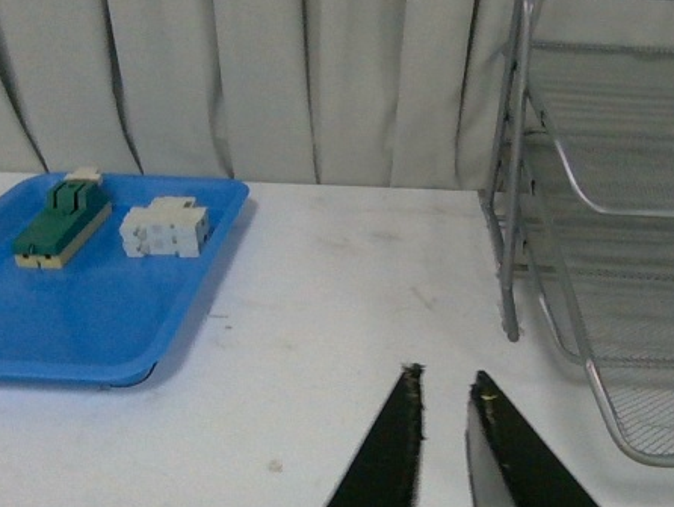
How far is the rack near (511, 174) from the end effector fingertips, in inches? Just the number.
17.2
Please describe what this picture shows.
A blue tray holding a green object and a white object sits on a white surface beside a metal wire rack, with a pale curtain behind them and dark gripper fingers in the foreground.
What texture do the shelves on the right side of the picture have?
A wire mesh texture.
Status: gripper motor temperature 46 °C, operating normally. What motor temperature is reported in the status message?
46 °C
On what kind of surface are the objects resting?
A white, slightly marked flat surface.
